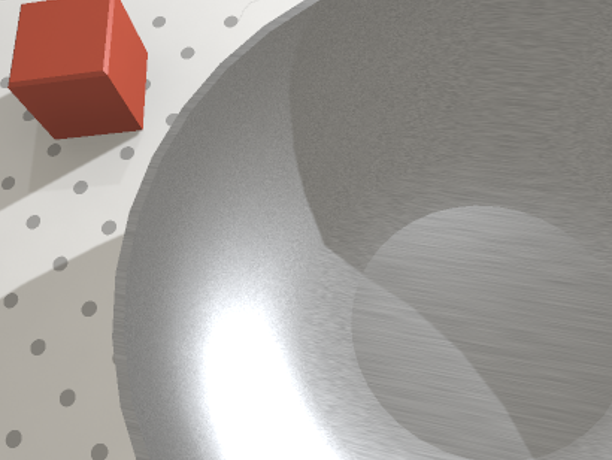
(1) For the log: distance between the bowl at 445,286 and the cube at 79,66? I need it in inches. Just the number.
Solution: 5.6
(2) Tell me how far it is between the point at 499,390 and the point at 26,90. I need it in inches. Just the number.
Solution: 7.3
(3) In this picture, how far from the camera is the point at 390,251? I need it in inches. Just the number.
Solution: 8.1
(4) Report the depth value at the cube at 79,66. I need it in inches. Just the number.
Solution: 8.2
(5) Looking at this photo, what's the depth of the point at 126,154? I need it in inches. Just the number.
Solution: 9.3
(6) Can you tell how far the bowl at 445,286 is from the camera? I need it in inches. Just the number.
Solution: 7.8
